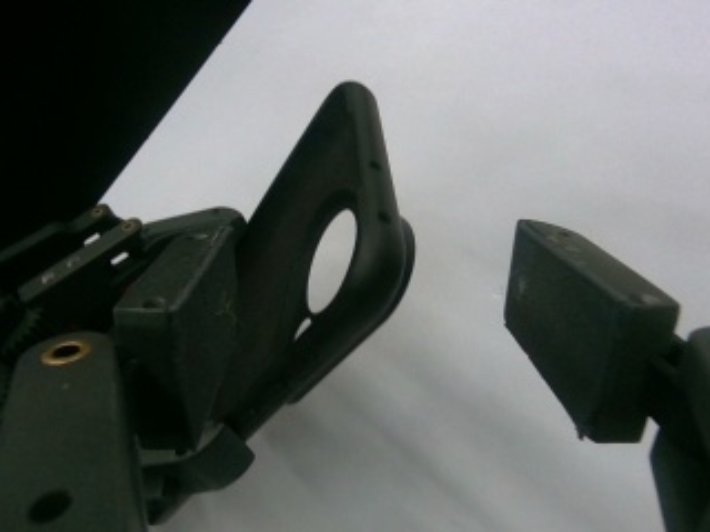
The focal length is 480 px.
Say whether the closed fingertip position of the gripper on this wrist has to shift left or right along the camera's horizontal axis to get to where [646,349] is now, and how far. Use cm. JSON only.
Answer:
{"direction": "right", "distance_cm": 3.9}

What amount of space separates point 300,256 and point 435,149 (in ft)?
0.52

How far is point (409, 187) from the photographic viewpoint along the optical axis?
0.892 ft

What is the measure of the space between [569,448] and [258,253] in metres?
0.13

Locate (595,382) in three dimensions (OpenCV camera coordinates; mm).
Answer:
(38, 19, 78)

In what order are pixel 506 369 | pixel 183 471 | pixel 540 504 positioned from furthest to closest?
pixel 506 369 → pixel 540 504 → pixel 183 471

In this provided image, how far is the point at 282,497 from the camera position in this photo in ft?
0.73

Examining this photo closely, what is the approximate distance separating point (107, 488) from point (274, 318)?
0.10 metres

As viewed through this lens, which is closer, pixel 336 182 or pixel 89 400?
pixel 89 400

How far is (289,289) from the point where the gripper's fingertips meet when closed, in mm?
40

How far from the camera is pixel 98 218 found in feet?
0.60

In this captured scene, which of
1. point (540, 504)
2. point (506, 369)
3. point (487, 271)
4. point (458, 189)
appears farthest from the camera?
point (458, 189)

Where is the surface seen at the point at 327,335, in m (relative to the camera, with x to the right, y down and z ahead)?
(-0.006, 0.016, 0.109)

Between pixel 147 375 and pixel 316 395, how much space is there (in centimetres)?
17.2

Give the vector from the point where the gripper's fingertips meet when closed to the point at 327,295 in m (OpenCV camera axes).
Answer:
(-0.020, 0.010, 0.152)

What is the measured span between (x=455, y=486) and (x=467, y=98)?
20.6cm

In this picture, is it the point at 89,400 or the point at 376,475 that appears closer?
the point at 89,400

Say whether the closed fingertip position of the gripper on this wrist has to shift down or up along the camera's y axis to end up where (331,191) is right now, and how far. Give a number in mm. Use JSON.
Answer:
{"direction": "up", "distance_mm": 27}

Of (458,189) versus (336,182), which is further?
(458,189)

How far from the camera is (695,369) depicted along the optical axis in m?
0.07

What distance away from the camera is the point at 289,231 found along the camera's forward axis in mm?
150

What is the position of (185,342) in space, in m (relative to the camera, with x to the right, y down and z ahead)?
(-0.027, 0.012, 0.076)

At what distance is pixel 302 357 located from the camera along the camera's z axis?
0.382 feet

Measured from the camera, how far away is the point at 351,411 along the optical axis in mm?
226

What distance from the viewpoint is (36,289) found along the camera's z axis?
0.523ft

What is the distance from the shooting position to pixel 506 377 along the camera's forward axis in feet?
0.65

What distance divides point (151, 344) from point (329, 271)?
0.658 feet
